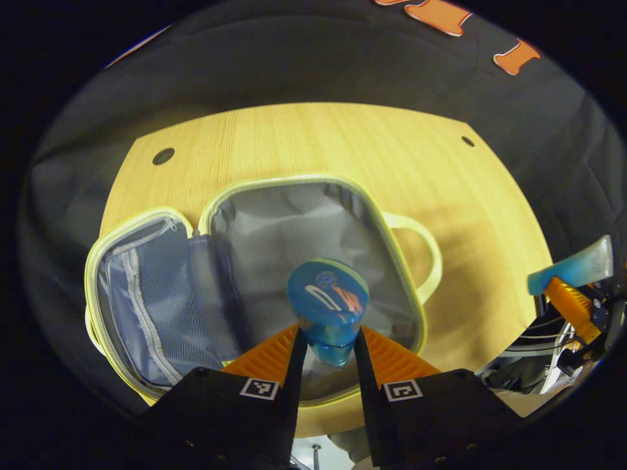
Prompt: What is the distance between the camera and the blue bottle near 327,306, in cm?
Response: It's roughly 8.8 cm from the lens.

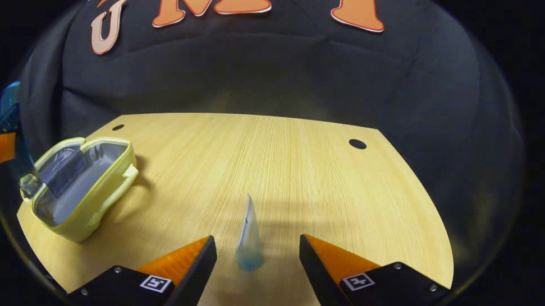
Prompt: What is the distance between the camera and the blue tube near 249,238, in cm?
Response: It's roughly 22.7 cm from the lens.

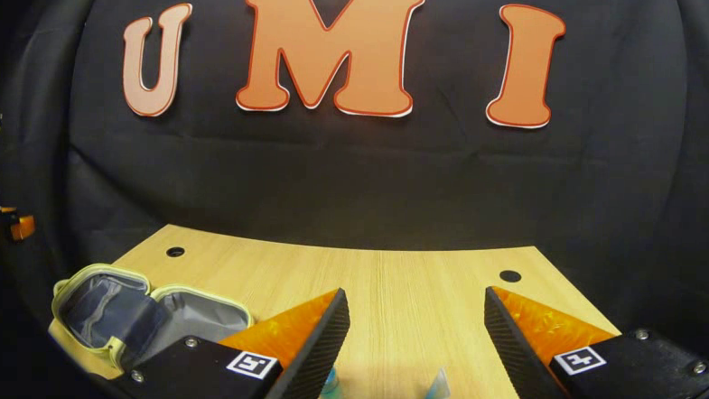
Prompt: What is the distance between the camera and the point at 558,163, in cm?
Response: It's roughly 56.3 cm from the lens.

